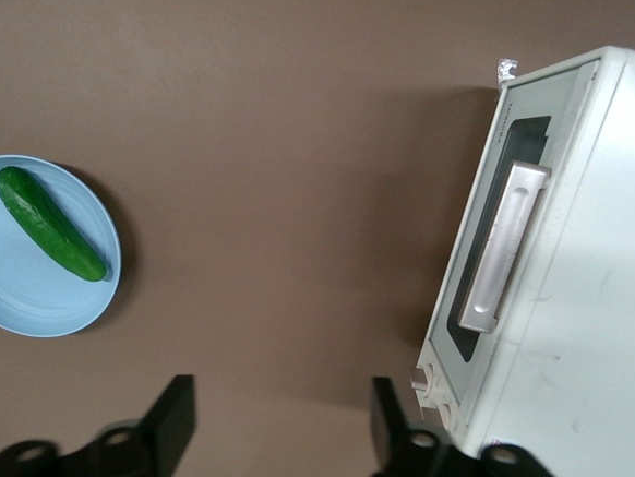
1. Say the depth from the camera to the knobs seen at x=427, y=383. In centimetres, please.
That's 44.8 centimetres.
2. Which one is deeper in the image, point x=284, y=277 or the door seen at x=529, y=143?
Point x=284, y=277.
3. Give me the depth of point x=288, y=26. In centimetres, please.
I'd say 45.7 centimetres.
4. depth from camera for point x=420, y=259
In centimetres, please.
Somewhere near 51.4 centimetres.
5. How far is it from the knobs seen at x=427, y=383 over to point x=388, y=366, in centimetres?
approx 10.7 centimetres
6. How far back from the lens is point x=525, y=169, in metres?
Approximately 0.302 metres.
